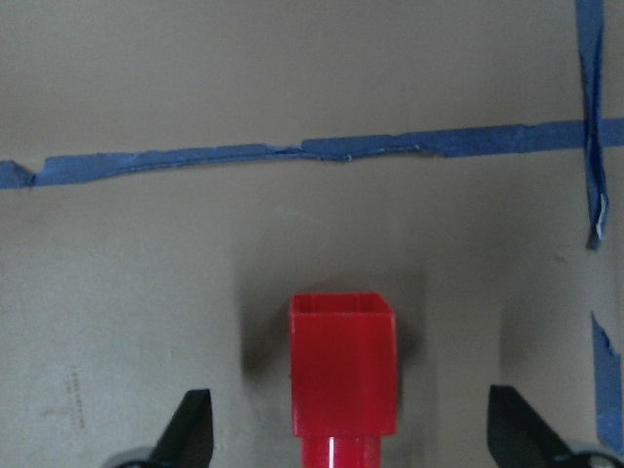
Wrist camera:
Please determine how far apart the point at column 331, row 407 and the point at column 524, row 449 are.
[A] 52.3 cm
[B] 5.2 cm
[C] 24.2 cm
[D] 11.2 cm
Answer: B
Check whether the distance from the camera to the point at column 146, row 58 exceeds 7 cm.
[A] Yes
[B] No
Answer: A
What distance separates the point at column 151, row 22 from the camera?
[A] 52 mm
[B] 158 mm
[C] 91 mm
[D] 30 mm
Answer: B
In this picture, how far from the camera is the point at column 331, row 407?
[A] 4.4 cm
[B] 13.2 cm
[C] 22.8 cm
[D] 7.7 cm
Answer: B
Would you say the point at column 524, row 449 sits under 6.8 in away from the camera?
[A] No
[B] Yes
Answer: B
